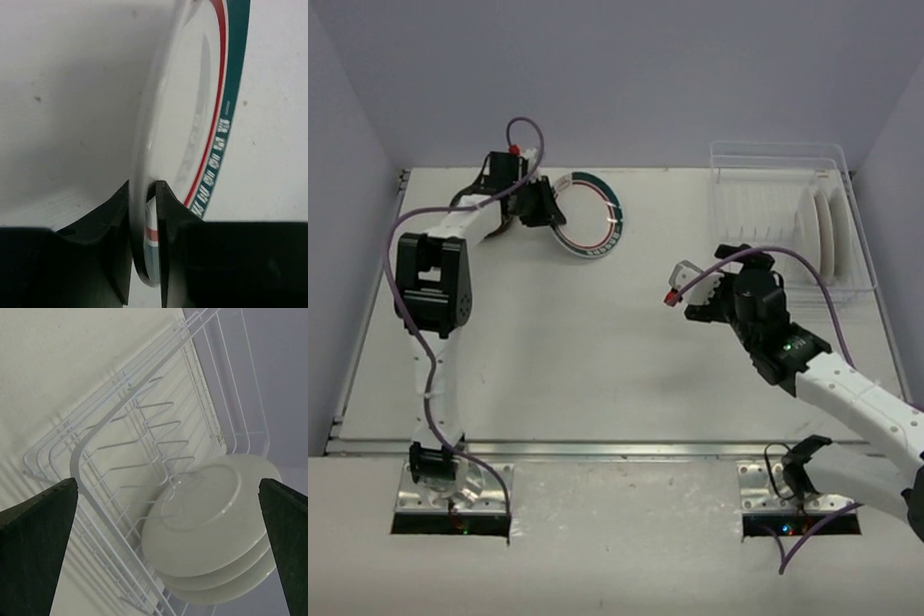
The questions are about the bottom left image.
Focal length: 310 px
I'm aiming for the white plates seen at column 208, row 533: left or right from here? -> Right
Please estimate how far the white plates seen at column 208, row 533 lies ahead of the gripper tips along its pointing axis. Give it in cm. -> About 6.5 centimetres
